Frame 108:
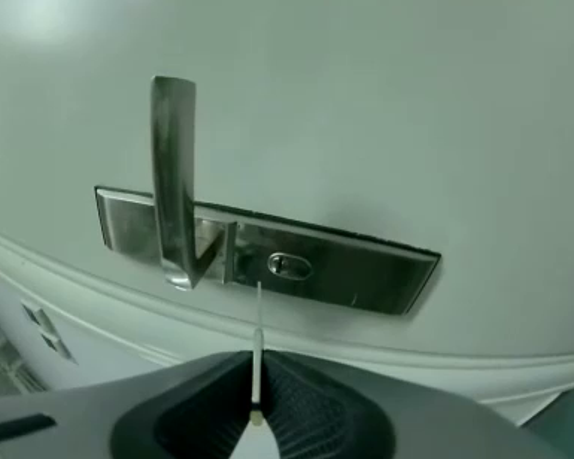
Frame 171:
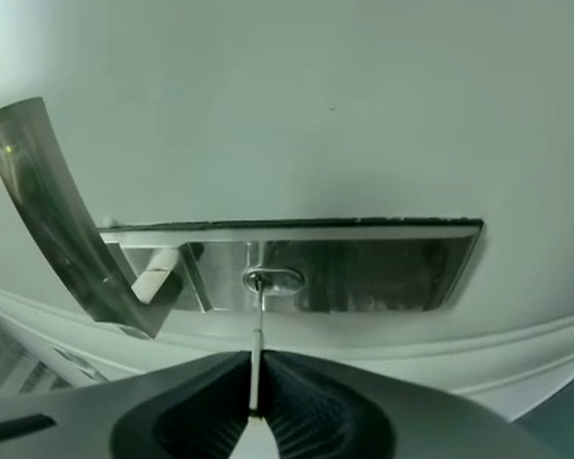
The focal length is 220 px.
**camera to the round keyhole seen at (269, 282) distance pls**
approximately 137mm

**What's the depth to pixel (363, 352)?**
approximately 195mm

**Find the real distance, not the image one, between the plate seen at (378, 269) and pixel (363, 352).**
approximately 114mm

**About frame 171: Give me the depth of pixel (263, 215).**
approximately 126mm

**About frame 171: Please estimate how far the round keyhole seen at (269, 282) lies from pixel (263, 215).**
approximately 43mm

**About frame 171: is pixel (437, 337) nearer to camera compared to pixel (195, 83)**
no

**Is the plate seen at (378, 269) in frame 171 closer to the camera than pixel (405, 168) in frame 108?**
yes

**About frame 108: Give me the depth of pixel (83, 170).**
approximately 176mm

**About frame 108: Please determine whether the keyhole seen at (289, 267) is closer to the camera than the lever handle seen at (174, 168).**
no

